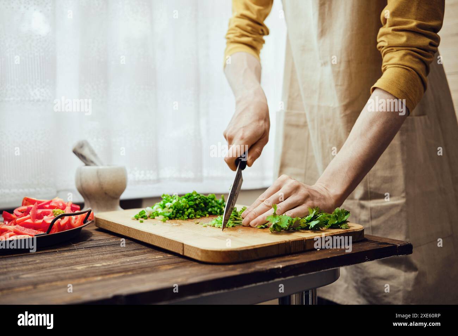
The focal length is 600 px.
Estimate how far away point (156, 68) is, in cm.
167.1
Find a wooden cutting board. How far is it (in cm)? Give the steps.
Pixel: (216, 238)
Opposite edges: (95, 223), (363, 238)
Size in pixels = √((363 - 95)² + (238 - 223)²) = 268 px
True size ≈ 47.7 cm
Depth = focal length · true size / size in pixels = 600 · 47.7 / 268 = 106.8 cm
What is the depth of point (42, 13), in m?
1.487
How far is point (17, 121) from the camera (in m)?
1.467
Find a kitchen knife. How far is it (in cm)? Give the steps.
Pixel: (234, 191)
Opposite edges: (222, 230), (243, 158)
Size in pixels = √((243 - 222)² + (230 - 158)²) = 75 px
True size ≈ 14.9 cm
Depth = focal length · true size / size in pixels = 600 · 14.9 / 75 = 119.2 cm
